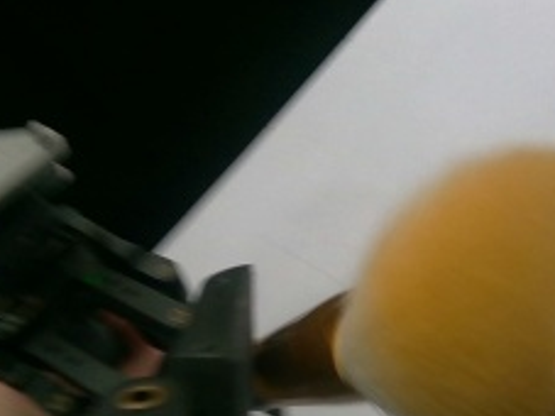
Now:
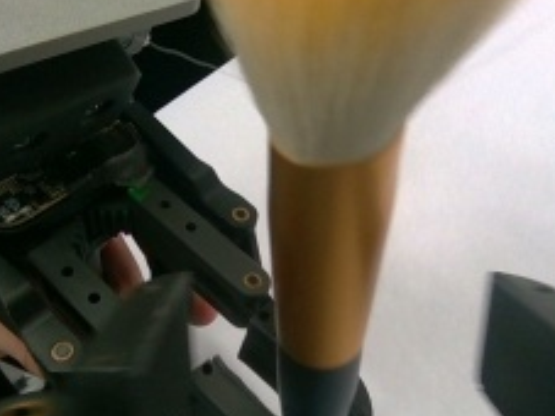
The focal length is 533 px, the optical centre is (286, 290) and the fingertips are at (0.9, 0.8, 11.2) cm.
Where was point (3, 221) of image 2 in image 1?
[4, 330]
